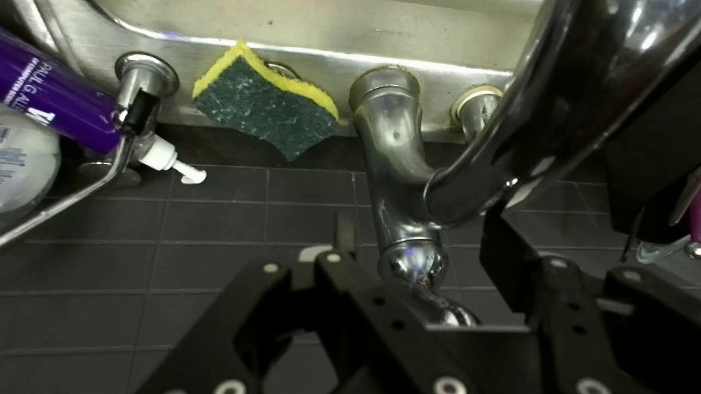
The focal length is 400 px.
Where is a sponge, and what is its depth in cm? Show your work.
Position in the image: (271, 105)
Edge pixels: (210, 69), (322, 139)
Span in the image = sqrt((322 - 210)^2 + (139 - 69)^2) = 132 px
Real span ≈ 10.8 cm
Depth = focal length * real span / span in the image = 400 * 10.8 / 132 = 32.7 cm
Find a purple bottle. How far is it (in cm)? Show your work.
Position in the image: (45, 91)
Edge pixels: (38, 121), (69, 69)
Span in the image = sqrt((69 - 38)^2 + (121 - 69)^2) = 61 px
Real span ≈ 4.4 cm
Depth = focal length * real span / span in the image = 400 * 4.4 / 61 = 28.9 cm
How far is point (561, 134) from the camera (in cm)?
12.6
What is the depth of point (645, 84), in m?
0.107
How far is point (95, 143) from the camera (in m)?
0.313
